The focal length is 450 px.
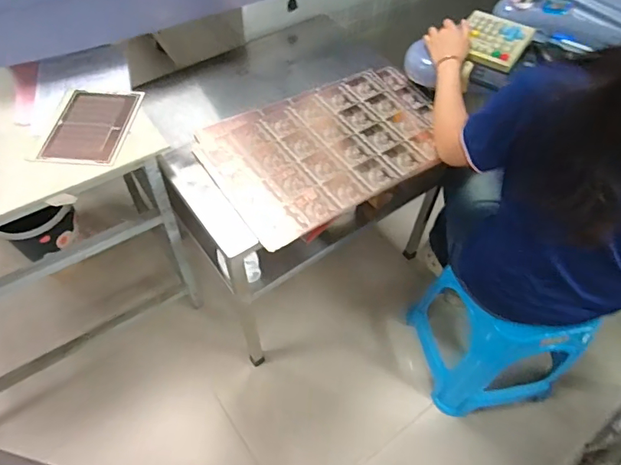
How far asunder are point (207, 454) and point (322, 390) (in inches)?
14.88

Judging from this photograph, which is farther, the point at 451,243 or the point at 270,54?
the point at 270,54

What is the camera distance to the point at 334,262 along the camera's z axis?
1533 mm

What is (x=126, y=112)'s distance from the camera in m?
0.998

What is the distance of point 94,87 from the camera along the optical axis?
1.029 meters

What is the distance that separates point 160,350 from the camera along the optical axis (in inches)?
54.07

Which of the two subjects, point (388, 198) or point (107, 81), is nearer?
point (107, 81)

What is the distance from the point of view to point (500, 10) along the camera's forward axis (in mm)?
1150

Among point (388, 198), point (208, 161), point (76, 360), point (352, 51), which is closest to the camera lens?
point (208, 161)

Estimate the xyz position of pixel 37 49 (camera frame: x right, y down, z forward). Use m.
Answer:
(-0.622, -0.418, 1.031)

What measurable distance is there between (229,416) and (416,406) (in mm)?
553

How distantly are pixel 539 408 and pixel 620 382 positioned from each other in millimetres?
296

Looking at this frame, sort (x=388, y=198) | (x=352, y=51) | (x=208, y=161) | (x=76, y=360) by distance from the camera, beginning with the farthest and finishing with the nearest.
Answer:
(x=352, y=51) > (x=76, y=360) > (x=388, y=198) > (x=208, y=161)

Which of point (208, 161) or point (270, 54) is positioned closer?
point (208, 161)

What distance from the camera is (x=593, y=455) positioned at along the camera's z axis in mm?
1234

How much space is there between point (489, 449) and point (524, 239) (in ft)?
2.260

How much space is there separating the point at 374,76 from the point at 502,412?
1.004m

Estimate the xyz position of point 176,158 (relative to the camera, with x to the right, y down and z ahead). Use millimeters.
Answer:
(-300, -166, 1012)

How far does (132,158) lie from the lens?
3.066 feet

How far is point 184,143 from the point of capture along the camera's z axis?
40.50 inches

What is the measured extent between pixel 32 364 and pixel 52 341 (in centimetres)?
13.7

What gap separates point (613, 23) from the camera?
1079mm

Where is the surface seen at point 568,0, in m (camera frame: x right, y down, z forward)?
(0.633, -0.571, 1.112)
